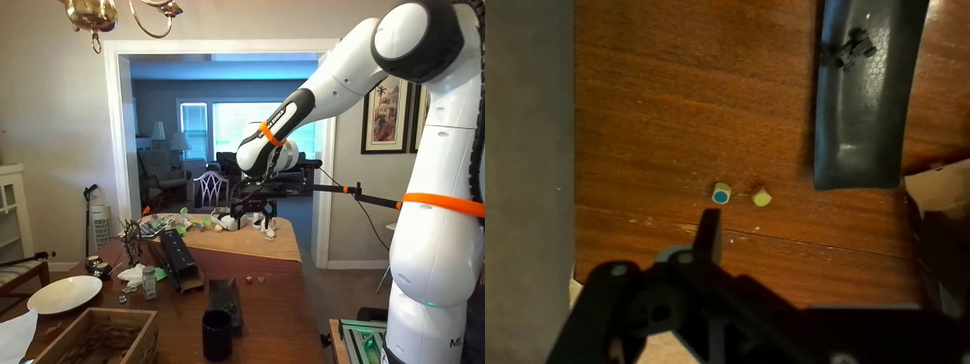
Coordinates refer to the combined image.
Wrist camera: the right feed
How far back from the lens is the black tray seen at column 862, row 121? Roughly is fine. 0.41m.
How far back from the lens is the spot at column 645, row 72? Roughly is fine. 0.40m.
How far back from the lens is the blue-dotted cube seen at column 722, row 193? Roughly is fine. 0.45m.
